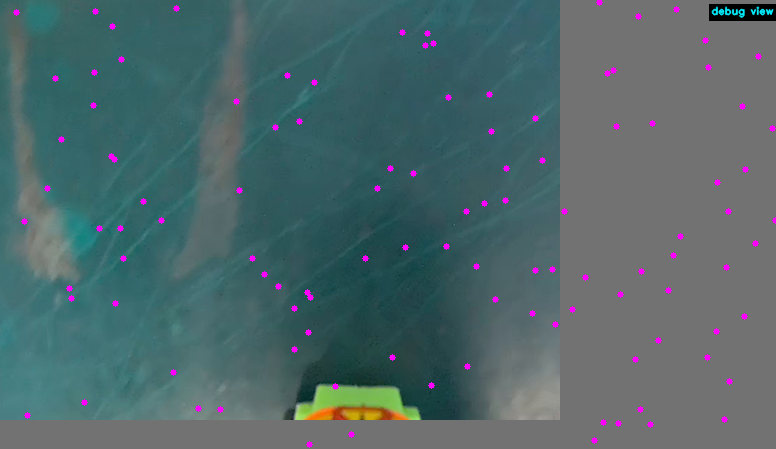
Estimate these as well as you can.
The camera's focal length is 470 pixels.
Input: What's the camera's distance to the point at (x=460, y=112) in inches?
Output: About 3.7 inches.
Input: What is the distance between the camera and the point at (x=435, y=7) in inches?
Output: About 3.7 inches.
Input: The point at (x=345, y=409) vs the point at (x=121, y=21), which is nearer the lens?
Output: The point at (x=345, y=409).
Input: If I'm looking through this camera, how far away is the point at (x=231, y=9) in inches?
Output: About 4.1 inches.
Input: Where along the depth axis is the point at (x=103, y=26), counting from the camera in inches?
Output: About 4.4 inches.
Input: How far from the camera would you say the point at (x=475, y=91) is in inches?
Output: About 3.6 inches.
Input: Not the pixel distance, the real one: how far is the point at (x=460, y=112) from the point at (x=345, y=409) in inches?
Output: About 2.3 inches.
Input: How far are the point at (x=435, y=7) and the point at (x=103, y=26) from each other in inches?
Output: About 2.8 inches.
